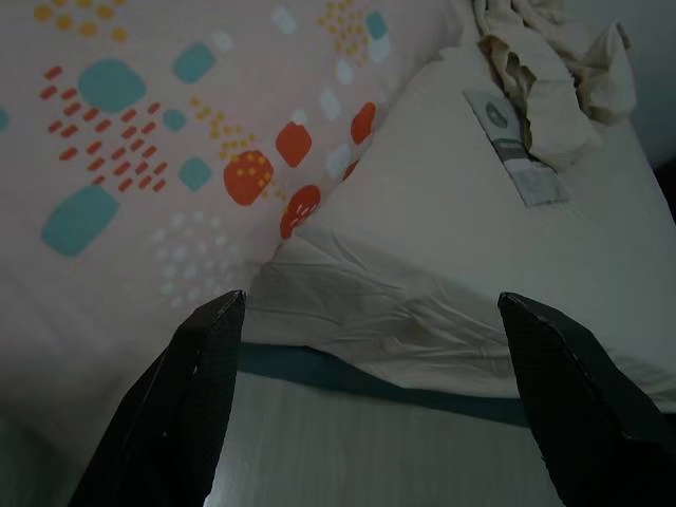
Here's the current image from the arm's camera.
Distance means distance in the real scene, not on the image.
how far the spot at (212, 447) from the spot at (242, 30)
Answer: About 28.0 centimeters apart.
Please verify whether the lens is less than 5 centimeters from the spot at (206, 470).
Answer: No
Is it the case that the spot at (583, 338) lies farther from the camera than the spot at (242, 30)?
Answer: No
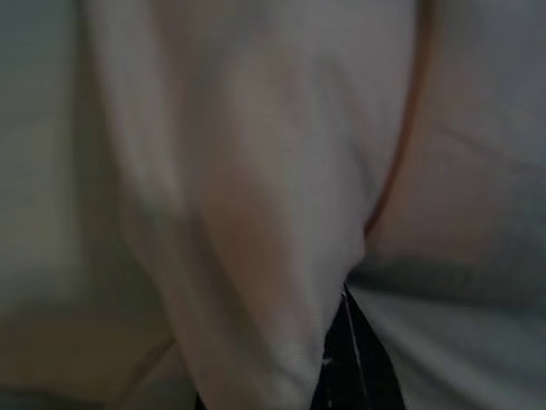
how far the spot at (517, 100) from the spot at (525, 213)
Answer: About 2.0 centimeters apart.
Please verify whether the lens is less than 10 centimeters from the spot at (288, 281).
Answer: Yes
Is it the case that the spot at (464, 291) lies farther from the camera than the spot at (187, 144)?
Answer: Yes
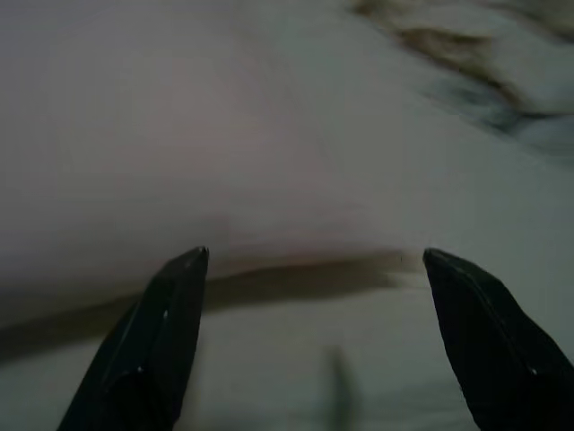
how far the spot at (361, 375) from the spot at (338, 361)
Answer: About 1.4 centimeters apart.
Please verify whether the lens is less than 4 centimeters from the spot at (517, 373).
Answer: No
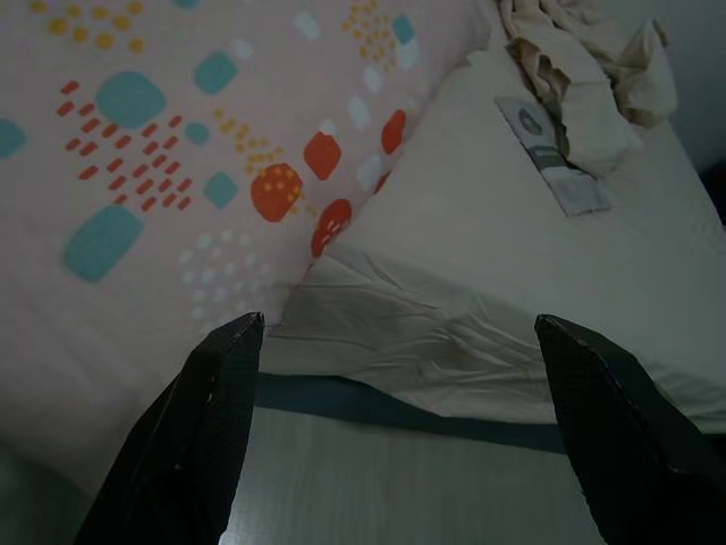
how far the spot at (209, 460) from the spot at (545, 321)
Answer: About 7.9 centimeters apart.
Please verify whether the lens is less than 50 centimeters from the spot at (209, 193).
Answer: Yes
